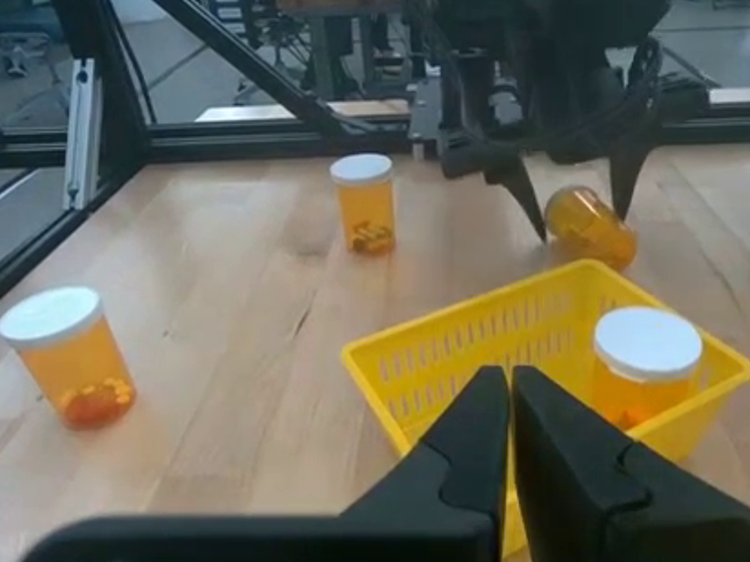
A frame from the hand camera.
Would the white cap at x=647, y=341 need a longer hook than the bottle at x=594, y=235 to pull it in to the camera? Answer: no
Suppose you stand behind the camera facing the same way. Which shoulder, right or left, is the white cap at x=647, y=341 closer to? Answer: right
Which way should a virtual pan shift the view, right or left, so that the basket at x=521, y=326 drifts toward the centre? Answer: right
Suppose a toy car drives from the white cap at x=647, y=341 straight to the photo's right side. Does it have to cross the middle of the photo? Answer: no
